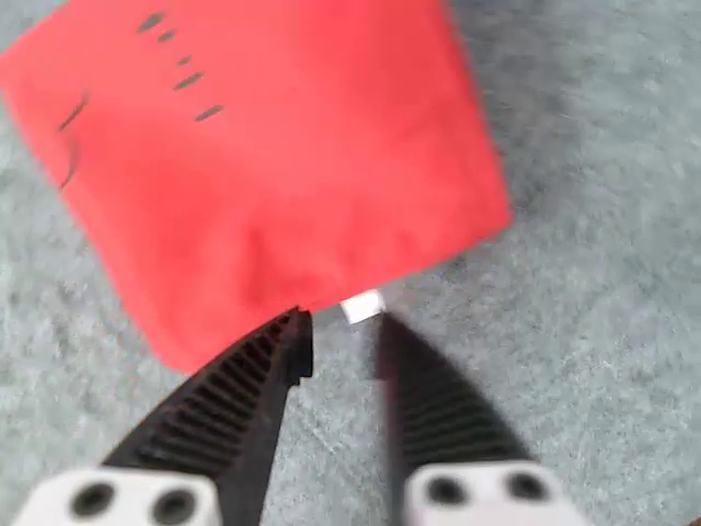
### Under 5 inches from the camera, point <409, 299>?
Nope.

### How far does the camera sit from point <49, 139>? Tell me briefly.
It's 7.8 inches away.

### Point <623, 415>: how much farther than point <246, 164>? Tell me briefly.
That's about 2.7 inches.

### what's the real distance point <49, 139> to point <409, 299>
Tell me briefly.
roughly 7.0 inches

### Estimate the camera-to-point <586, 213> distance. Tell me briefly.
It's roughly 9.8 inches from the lens.

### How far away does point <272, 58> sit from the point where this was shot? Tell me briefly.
7.2 inches from the camera.

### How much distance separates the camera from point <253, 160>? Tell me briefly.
I'd say 7.6 inches.

